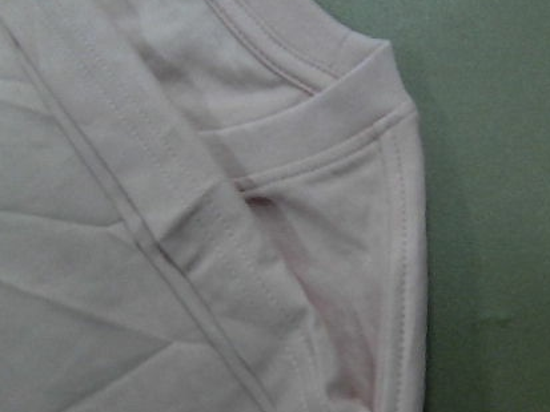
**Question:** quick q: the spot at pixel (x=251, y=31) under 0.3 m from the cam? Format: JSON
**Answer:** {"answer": true}

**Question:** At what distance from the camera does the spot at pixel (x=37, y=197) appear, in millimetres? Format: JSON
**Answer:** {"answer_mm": 200}

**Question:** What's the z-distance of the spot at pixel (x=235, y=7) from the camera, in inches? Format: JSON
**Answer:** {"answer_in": 7.8}

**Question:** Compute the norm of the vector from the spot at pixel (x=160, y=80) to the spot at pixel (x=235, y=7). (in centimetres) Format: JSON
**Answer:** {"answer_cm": 3.3}

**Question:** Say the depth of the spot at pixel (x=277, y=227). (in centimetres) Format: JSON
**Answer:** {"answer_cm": 18.2}

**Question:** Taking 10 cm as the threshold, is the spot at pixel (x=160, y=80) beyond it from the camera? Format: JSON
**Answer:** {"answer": true}

